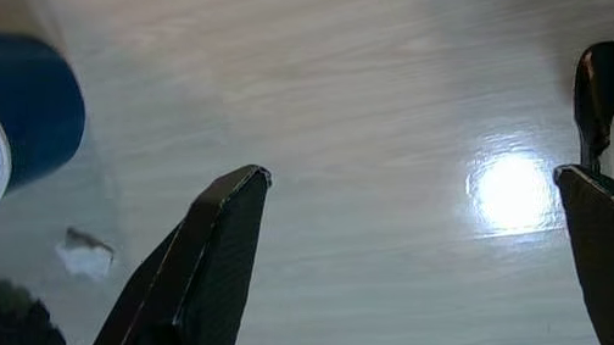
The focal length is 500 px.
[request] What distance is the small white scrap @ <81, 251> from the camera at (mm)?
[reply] roughly 764 millimetres
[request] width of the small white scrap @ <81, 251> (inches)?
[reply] roughly 3.4 inches
